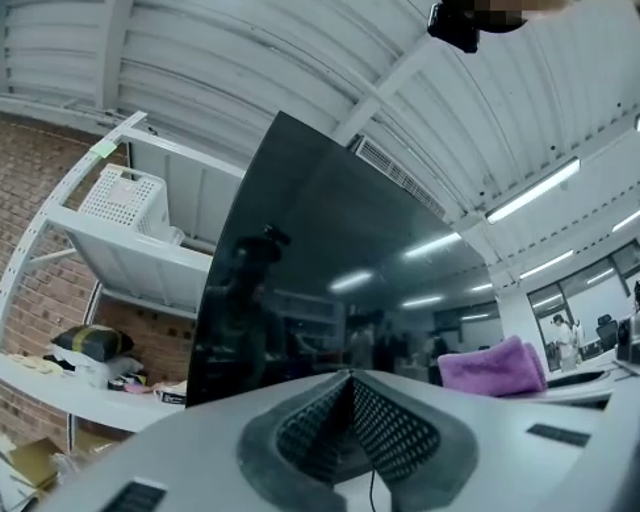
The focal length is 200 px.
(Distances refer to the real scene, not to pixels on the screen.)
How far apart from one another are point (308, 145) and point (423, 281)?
43.2 cm

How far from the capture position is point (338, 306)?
0.294 meters

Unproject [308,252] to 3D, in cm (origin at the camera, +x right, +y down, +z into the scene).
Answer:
(-1.9, -0.6, 30.8)

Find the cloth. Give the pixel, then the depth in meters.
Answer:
(493, 367), 0.093 meters

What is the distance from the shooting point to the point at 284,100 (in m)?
1.346

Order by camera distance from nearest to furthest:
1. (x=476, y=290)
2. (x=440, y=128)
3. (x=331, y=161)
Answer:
1. (x=331, y=161)
2. (x=476, y=290)
3. (x=440, y=128)

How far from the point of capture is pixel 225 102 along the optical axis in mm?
1330

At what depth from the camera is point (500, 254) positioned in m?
2.800

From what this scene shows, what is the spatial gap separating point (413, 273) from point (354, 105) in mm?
1530

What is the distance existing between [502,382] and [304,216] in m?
0.326

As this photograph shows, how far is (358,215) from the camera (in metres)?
0.414

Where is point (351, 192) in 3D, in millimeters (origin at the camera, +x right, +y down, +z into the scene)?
(69, -144, 437)

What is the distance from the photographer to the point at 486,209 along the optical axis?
194.5 cm

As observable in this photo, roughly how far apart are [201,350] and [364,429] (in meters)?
0.183

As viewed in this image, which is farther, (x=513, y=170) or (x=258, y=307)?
(x=513, y=170)

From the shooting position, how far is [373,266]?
0.375 m

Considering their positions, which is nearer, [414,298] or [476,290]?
[414,298]

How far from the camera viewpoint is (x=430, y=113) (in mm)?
1311
